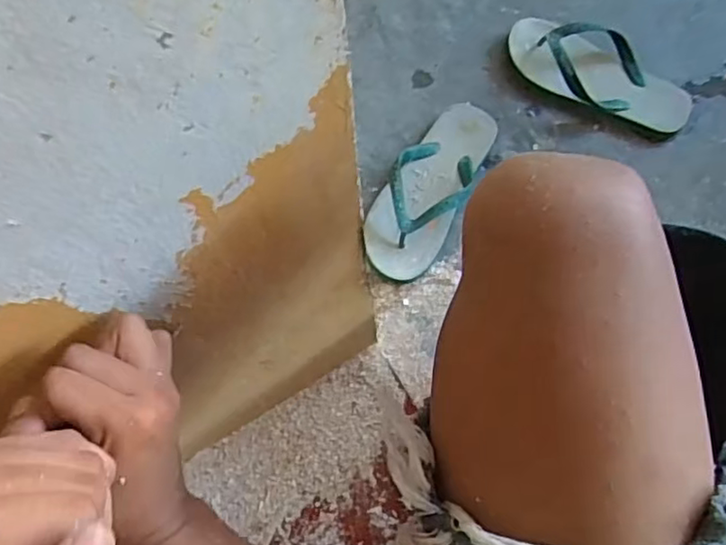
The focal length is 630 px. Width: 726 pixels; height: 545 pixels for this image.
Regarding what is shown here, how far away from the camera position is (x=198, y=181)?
301 millimetres

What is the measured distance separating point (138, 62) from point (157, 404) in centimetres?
17.2

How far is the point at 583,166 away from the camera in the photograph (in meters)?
0.292

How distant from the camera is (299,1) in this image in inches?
9.52

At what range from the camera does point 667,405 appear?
284 mm

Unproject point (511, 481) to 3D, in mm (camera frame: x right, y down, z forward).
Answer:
(70, 99, 294)

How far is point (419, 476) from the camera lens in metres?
0.316

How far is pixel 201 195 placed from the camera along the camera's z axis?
0.313m

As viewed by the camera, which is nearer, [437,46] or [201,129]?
[201,129]

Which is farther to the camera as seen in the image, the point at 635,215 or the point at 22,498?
the point at 635,215

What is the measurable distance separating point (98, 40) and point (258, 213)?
0.156m

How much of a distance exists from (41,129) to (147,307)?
16.5 cm

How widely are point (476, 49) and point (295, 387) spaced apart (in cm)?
57.3

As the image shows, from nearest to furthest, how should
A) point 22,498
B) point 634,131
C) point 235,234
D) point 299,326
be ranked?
point 22,498 < point 235,234 < point 299,326 < point 634,131

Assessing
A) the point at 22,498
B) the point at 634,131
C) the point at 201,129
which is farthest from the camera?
the point at 634,131

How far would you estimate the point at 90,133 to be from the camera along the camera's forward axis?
23.6 cm

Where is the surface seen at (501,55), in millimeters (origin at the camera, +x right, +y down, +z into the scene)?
(205, -320, 943)

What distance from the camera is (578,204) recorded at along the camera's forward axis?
279 mm

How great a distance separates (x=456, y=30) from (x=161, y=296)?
0.751 m

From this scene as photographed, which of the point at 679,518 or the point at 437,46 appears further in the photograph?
the point at 437,46

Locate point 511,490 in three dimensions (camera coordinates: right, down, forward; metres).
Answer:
(0.070, 0.103, 0.294)

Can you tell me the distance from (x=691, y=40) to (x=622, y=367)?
85.1cm

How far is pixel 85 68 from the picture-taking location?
21.2cm
